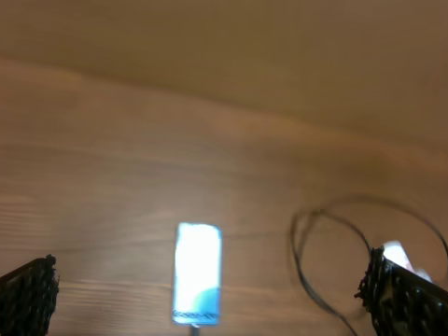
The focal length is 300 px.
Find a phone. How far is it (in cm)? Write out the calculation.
Pixel: (197, 260)
Edge pixels: (175, 273), (221, 275)
Size in the image = √((221 − 175)² + (275 − 273)²) = 46 px
Real size ≈ 8.0 cm
Distance from the camera = focal length × real size ÷ size in the image = 300 × 8.0 ÷ 46 = 52.2 cm
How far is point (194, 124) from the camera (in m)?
0.620
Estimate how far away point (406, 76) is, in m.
0.576
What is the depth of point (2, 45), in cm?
53.1
